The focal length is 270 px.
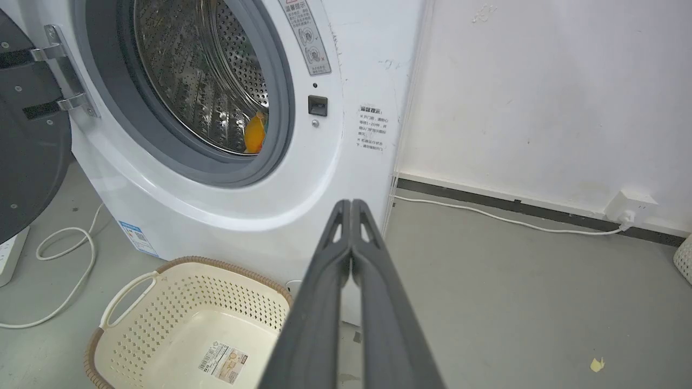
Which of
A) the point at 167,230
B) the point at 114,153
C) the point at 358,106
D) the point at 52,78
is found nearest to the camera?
the point at 358,106

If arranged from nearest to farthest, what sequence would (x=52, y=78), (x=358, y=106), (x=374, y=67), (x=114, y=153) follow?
(x=374, y=67) → (x=358, y=106) → (x=52, y=78) → (x=114, y=153)

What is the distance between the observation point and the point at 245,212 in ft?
1.507

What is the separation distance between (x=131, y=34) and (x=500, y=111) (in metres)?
0.822

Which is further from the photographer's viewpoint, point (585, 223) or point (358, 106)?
point (585, 223)

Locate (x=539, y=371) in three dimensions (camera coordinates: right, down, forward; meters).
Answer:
(0.399, 0.367, 0.514)

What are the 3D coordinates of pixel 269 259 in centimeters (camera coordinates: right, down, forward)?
(-13.7, 12.7, 49.0)

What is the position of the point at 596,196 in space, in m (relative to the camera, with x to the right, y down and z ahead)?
(0.750, 0.018, 0.757)

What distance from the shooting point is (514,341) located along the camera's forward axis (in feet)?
1.836

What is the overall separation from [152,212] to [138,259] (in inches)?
10.28

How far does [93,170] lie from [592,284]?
118.9 cm

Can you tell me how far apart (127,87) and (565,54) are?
89.8 centimetres

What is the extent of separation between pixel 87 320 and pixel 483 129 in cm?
109.0

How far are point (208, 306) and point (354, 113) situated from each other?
55.6 cm

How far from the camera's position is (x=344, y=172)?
32.1 centimetres

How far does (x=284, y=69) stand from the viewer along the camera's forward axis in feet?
0.962

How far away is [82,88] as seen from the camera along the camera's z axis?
1.328ft

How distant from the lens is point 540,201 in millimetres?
804

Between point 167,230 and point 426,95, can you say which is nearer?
point 167,230

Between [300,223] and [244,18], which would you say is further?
[300,223]

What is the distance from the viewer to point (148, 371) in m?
0.482

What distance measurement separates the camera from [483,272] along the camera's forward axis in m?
0.691

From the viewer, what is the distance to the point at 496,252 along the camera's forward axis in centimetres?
74.1
